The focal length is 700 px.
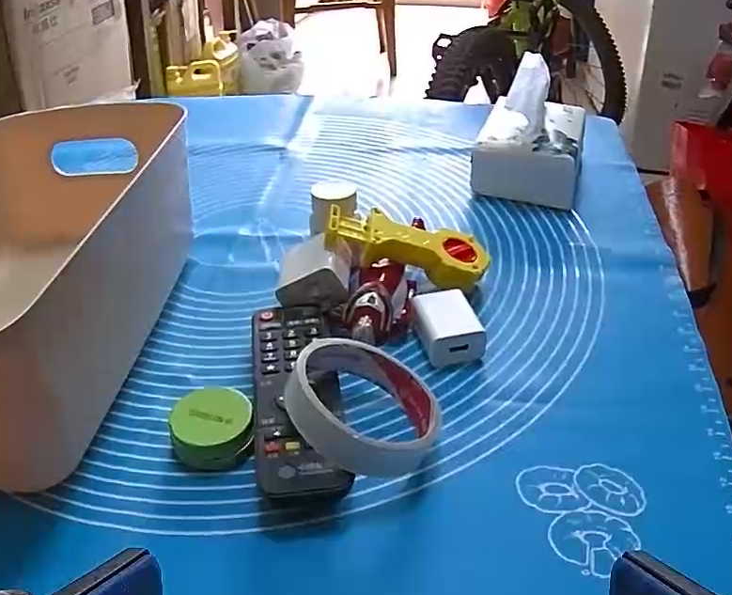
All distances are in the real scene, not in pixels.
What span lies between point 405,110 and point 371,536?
57.4 centimetres

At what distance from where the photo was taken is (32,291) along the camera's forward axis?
0.526m

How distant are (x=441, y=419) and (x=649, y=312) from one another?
0.632 ft

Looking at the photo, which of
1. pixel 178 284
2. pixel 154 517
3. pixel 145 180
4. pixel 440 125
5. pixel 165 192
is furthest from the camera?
pixel 440 125

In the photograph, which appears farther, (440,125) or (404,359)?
(440,125)

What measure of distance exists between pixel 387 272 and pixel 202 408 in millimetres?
167

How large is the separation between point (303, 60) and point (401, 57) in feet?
1.758

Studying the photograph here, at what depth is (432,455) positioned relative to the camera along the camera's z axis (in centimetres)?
38.1

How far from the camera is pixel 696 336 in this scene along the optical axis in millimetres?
465

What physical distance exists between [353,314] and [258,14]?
2072 mm

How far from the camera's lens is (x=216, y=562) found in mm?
326

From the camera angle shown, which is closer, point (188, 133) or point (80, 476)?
point (80, 476)

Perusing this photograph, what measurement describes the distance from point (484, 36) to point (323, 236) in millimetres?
638

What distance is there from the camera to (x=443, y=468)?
14.72 inches

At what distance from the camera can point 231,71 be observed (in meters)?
1.989

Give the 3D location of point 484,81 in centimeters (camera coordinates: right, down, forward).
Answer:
(18.0, -34.1, 105.3)

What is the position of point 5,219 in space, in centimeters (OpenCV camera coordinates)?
(-31.5, -7.7, 55.8)

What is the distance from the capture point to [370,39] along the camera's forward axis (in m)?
2.680

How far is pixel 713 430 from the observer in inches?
15.34

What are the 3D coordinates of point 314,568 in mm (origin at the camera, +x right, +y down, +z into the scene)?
(-26, 131, 323)

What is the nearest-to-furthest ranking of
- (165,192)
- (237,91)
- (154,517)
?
1. (154,517)
2. (165,192)
3. (237,91)

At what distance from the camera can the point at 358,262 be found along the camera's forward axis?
50.1 centimetres

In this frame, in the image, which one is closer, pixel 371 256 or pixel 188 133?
pixel 371 256
